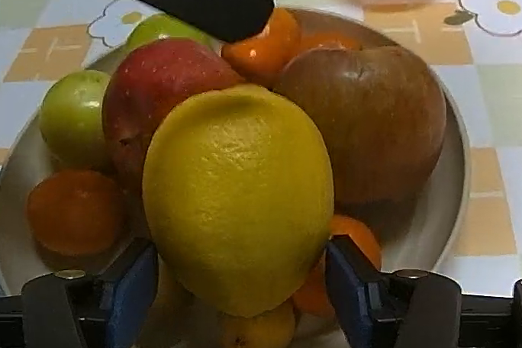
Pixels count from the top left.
Operator: Cropping away the lower part of the picture bit by bit, which of the yellow lemon seen at [236, 188] or the red apple seen at [159, 75] is the last to remain?
[a] the yellow lemon [b] the red apple
Robot: b
Operator: With equal real widths, which would appear wider in the image: the yellow lemon seen at [236, 188] or the red apple seen at [159, 75]?
[a] the red apple [b] the yellow lemon
Robot: b
